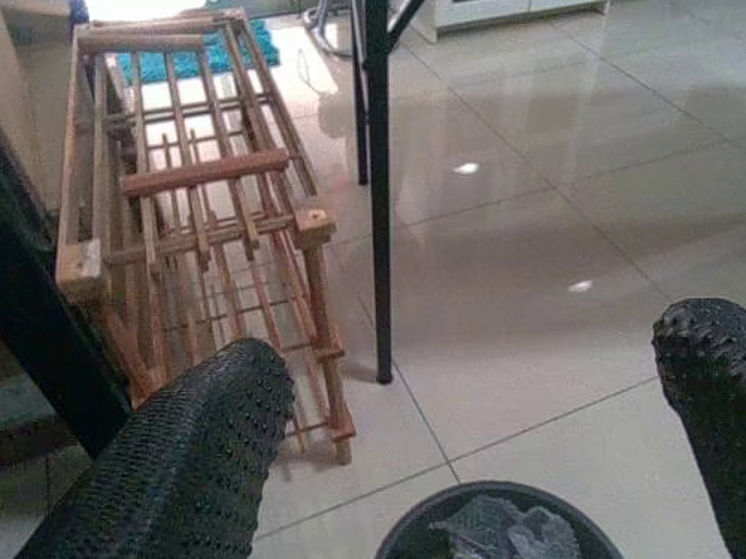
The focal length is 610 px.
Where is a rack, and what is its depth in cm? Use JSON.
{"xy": [196, 230], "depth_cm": 55.3}
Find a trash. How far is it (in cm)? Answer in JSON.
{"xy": [499, 540], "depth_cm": 62.0}
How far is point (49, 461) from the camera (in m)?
0.866
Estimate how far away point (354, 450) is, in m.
0.901
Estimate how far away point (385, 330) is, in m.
0.897
